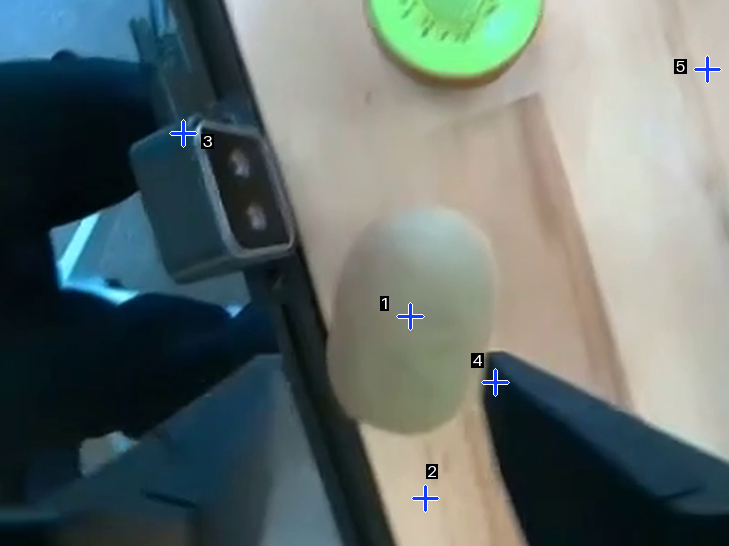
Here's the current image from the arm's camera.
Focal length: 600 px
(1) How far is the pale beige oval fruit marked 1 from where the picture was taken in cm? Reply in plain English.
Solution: It's 15.6 cm away.
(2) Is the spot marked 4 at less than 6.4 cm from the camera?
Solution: No
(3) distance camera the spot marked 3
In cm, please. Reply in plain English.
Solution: Its depth is about 17.1 cm.
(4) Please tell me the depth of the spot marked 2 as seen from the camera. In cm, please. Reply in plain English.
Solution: About 21.7 cm from the camera.
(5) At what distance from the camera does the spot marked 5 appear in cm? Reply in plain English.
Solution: It's 18.3 cm away.
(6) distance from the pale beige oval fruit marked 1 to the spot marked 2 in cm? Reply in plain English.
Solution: Around 9.3 cm, point to point.
